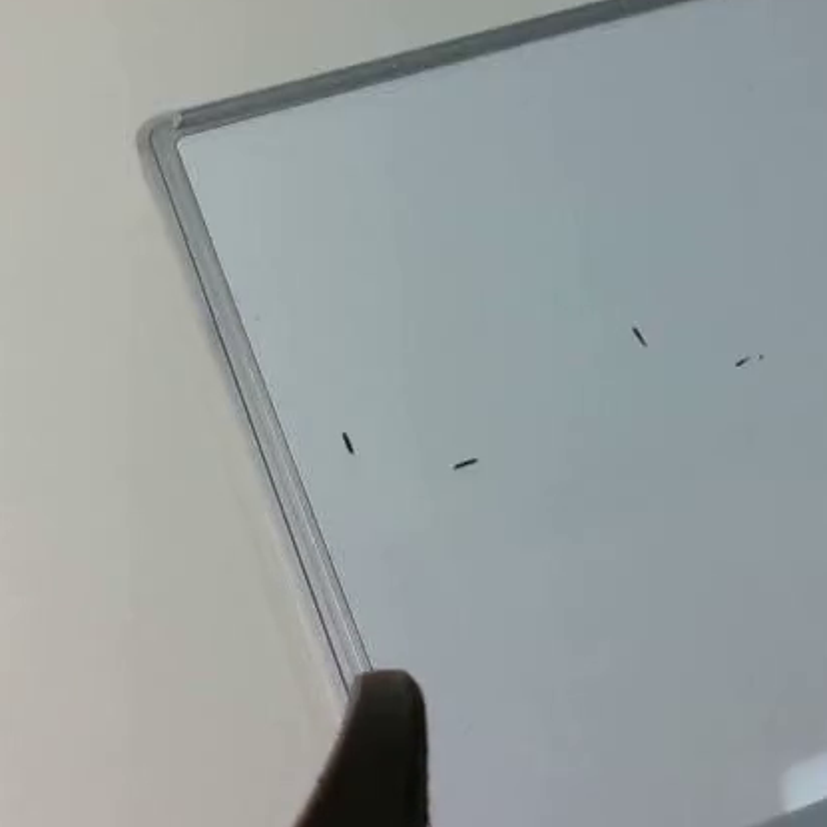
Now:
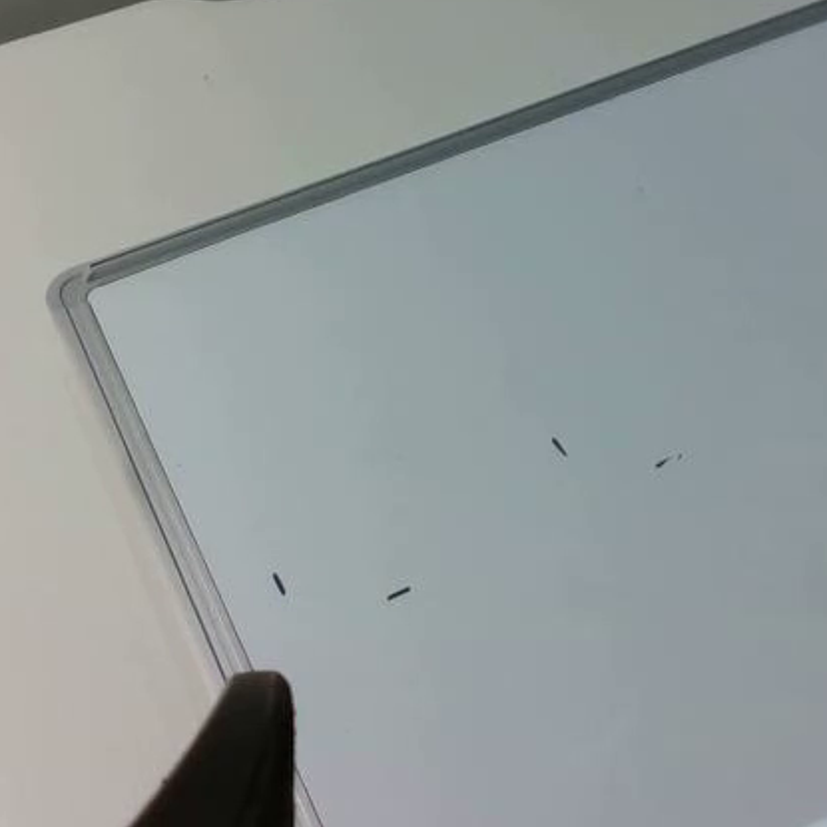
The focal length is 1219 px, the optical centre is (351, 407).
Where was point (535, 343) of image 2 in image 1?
[623, 233]
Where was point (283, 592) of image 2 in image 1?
[352, 451]
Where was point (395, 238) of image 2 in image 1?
[490, 114]
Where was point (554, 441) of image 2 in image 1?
[634, 330]
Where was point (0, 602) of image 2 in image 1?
[76, 435]
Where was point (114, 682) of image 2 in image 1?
[182, 521]
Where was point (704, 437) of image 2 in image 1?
[787, 341]
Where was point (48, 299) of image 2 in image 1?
[136, 143]
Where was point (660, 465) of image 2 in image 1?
[740, 364]
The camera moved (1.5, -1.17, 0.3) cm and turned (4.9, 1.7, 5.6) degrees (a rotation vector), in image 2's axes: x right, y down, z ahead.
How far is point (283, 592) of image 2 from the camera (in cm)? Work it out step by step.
In image 1: (352, 451)
Lens distortion: small
Without the rotation = (352, 451) rotated by (-4.9, -1.7, -5.6) degrees = (325, 557)
Disparity in x = 325 - 283 = 42 px
Pixels from centre = 325 - 351 = -26 px
Depth = (focal length * move right - pixels from centre * move ahead) / disparity = (1219 * 1.5 - (-26) * 0.3) / 42 = (1828.5 - (-7.8)) / 42 = 1836.3 / 42 = 43.7 cm
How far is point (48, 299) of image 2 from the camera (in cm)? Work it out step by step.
In image 1: (136, 143)
Lens distortion: small
Without the rotation = (136, 143) rotated by (-4.9, -1.7, -5.6) degrees = (82, 273)
Disparity in x = 82 - 48 = 34 px
Pixels from centre = 82 - 351 = -269 px
Depth = (focal length * move right - pixels from centre * move ahead) / disparity = (1219 * 1.5 - (-269) * 0.3) / 34 = (1828.5 - (-80.7)) / 34 = 1909.2 / 34 = 56.2 cm
